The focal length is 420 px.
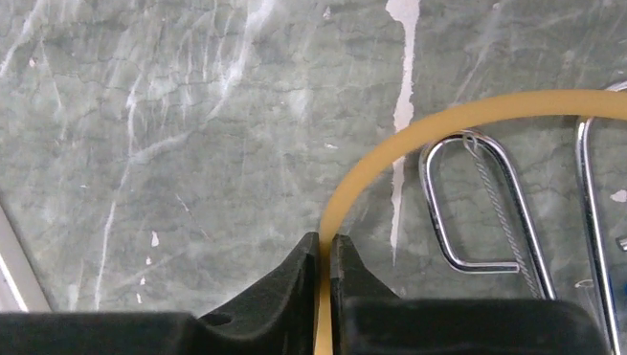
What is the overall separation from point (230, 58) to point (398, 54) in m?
0.061

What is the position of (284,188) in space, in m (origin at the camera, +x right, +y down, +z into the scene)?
(-0.010, 0.004, 0.157)

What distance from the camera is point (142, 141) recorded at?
17.3cm

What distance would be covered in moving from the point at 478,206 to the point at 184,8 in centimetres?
12.7

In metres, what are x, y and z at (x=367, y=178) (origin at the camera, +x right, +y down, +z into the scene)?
(0.019, 0.000, 0.146)

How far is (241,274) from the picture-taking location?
0.169 metres

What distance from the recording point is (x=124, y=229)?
0.184m

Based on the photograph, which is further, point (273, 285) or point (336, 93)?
point (336, 93)

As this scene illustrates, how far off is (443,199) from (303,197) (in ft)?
0.166

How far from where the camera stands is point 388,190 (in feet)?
0.475

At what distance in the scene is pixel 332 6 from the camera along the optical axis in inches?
5.54

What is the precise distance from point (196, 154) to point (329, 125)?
0.055 metres

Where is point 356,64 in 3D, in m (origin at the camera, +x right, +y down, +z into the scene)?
(0.015, -0.038, 0.141)

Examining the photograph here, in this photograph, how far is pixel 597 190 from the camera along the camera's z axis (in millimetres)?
124

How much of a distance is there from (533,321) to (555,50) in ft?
0.382

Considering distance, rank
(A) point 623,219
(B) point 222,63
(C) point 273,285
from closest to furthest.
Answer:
1. (C) point 273,285
2. (A) point 623,219
3. (B) point 222,63

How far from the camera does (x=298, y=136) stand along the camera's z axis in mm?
152

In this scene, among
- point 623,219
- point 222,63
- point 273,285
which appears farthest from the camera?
point 222,63

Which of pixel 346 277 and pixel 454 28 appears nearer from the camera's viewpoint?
pixel 346 277

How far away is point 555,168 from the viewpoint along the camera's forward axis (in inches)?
4.98

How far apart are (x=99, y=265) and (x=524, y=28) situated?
0.194 metres

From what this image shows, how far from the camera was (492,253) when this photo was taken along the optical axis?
0.137 meters
